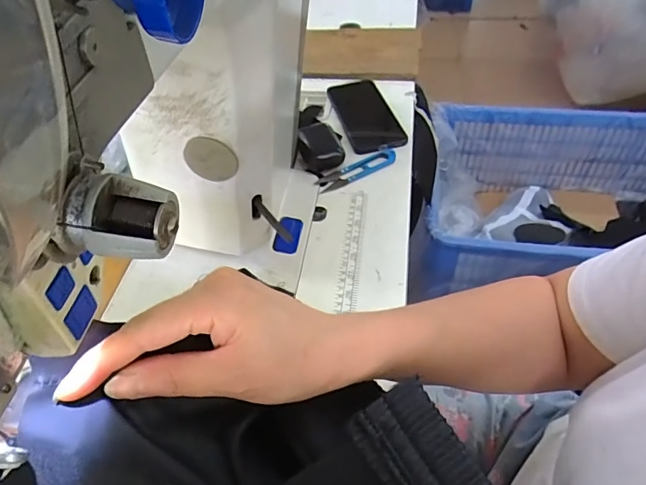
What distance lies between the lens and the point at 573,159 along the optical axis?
3.543 feet

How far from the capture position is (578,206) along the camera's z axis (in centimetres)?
115.3

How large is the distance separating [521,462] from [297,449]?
352 mm

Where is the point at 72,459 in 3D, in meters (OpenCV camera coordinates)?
(-0.111, 0.096, 0.196)

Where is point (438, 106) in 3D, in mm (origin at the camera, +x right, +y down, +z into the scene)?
(282, -332, 1082)

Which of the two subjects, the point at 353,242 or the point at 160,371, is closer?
the point at 160,371

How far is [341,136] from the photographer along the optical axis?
2.106ft

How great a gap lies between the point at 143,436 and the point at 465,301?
22.7 cm

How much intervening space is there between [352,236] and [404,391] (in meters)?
0.297

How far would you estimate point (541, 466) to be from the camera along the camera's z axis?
1.451 ft

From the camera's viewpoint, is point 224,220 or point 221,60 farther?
point 224,220

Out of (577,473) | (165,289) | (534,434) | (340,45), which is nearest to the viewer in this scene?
(577,473)

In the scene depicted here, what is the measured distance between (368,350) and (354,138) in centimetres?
44.4

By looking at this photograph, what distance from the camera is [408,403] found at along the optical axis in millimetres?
231

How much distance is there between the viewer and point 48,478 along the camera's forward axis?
191mm

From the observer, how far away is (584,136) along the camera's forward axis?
1025mm

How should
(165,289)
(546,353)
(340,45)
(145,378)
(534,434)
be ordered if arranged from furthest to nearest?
(340,45), (534,434), (165,289), (546,353), (145,378)

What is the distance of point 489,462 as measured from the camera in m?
0.507

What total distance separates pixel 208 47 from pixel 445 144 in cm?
88.8

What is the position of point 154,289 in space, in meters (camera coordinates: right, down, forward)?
(-0.169, 0.047, 0.447)

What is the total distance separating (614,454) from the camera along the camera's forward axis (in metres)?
0.243

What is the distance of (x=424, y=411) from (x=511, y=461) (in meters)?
0.338

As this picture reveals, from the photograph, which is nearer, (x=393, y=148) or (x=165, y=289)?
(x=165, y=289)
